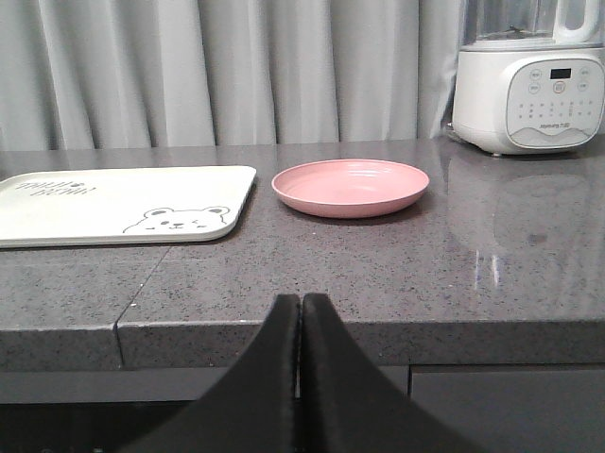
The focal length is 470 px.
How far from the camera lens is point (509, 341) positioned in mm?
352

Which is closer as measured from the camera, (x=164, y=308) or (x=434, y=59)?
(x=164, y=308)

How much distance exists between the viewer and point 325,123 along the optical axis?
37.16 inches

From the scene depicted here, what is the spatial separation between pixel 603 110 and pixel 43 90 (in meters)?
1.024

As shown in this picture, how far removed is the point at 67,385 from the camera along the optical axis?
39.2 centimetres

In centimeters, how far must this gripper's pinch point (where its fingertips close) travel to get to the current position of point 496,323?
27.3

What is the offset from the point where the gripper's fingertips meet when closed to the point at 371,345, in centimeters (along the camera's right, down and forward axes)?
(5.3, 7.2, 23.7)

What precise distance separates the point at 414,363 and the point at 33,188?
0.612m

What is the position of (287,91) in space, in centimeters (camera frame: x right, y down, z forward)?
(-2.9, -24.5, 94.2)

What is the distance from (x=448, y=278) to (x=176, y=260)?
0.256 metres

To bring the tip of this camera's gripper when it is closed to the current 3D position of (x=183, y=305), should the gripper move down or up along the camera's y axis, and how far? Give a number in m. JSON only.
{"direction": "down", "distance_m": 0.046}

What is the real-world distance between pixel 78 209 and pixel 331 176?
0.339 metres

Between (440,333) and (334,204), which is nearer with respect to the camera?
(440,333)

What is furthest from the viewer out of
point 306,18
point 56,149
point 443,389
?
point 56,149

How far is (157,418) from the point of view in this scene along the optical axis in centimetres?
40.5

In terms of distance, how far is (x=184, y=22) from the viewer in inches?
34.55

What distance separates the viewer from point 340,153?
862 mm

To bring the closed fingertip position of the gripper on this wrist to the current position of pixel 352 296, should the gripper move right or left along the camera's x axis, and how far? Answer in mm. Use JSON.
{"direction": "right", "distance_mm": 41}

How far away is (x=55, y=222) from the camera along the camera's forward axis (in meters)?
0.563

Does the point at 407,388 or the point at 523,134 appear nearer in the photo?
the point at 407,388

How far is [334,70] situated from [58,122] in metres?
0.583

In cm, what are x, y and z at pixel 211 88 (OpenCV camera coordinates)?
(-18.2, -24.9, 93.7)

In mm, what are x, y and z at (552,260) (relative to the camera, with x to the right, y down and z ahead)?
(228, 44, 429)

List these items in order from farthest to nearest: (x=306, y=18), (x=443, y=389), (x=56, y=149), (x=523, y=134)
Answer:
1. (x=56, y=149)
2. (x=306, y=18)
3. (x=523, y=134)
4. (x=443, y=389)

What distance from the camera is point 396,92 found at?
3.009 ft

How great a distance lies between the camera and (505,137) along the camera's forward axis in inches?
28.87

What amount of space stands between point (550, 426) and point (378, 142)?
62.5cm
